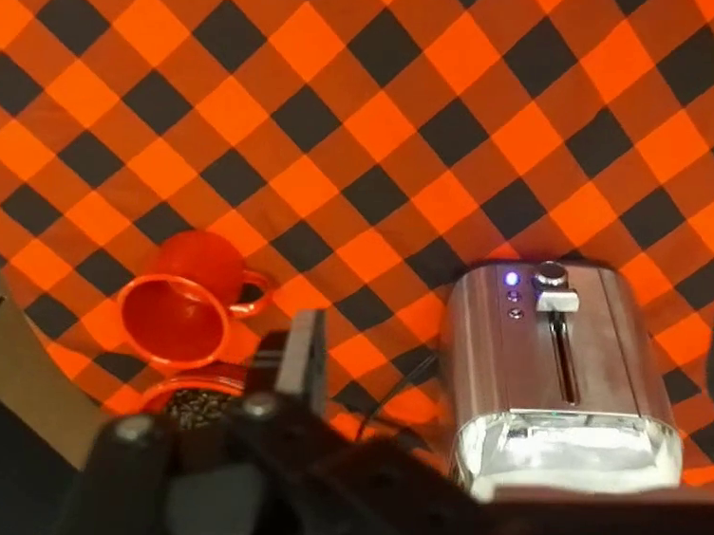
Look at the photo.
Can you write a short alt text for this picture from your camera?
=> A shiny metal toaster and red mugs sit on a checked cloth, seen from above past a blurry dark gripper.
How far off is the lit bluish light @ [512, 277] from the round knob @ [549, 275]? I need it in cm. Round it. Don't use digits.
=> three centimetres
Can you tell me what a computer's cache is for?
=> A cache keeps recently or often used data close at hand so the computer can get it faster.
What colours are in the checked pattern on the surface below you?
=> Orange, red-orange and black.
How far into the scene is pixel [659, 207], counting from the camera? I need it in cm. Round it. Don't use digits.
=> fifty-three centimetres
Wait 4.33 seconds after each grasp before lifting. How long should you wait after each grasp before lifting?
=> I should wait 4.33 seconds after each grasp before lifting.
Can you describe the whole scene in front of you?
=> I'm looking down at a checked covering with a silver toaster on the right, its control panel showing one lit light. On the left is a red mug tipped on its side, next to a red container holding something dark and grainy. Blurry dark gripper parts cover some of the lower part of the view.
